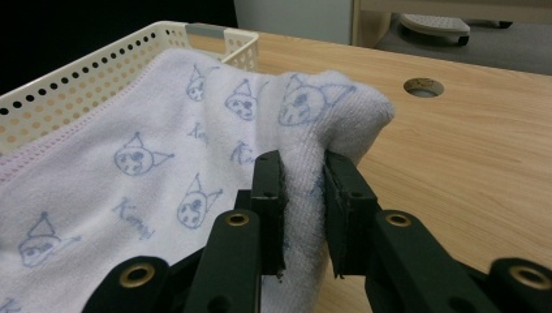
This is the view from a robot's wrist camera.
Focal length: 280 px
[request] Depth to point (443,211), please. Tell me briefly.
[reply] I'd estimate 0.242 metres.
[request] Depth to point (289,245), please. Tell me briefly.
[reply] I'd estimate 0.087 metres.
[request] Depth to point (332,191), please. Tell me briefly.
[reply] I'd estimate 0.081 metres.
